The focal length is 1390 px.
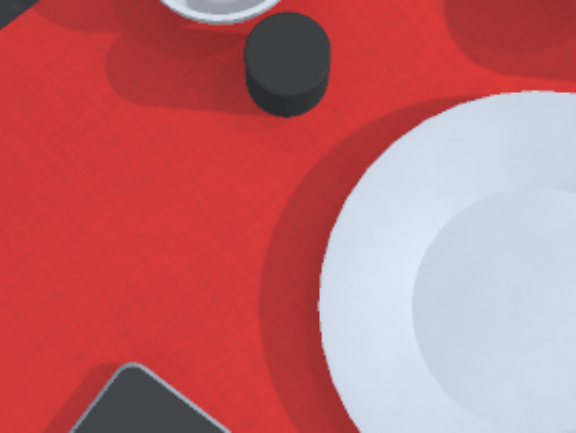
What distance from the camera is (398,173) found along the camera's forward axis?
66.4 centimetres

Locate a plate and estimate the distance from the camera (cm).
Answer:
(543, 310), 66.0 cm

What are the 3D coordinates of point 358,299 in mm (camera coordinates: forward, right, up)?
(652, 33, -39)

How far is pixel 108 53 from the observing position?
0.690m

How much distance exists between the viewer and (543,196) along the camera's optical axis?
0.672 meters

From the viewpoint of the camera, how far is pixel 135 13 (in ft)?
2.280

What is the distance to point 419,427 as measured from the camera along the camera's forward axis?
2.100ft

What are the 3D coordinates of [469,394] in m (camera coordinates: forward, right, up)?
(0.651, 0.085, -0.083)

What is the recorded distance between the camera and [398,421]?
639 mm

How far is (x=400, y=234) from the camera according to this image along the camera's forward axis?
0.662 m

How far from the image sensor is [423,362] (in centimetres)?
65.4
